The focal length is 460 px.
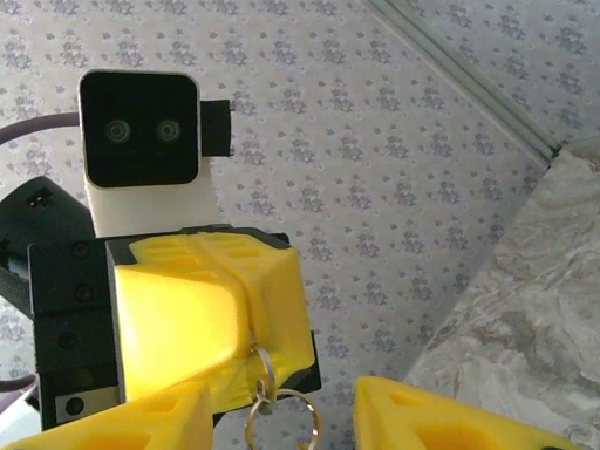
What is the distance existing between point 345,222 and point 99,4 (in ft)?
1.759

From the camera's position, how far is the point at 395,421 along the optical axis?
2.85 inches

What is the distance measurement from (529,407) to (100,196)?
530mm

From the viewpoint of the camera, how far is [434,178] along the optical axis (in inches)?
32.69

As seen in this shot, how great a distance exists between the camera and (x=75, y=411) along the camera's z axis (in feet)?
0.528

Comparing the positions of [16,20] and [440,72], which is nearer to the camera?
[16,20]

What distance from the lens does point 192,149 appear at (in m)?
0.163

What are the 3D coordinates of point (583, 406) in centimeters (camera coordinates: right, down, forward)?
(28.2, 18.1, 46.5)

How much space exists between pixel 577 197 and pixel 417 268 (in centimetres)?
26.8

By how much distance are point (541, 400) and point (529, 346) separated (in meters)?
0.080

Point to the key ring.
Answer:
[283,427]

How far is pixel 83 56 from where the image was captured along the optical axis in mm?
709

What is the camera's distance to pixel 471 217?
845 millimetres

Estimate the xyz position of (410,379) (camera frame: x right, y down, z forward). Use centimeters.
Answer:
(17.5, 24.4, 72.9)

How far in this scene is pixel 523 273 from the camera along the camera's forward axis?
67.5cm

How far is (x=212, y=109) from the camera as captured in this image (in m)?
0.169

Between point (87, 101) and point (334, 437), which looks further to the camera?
point (334, 437)

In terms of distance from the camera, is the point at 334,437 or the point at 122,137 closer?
the point at 122,137
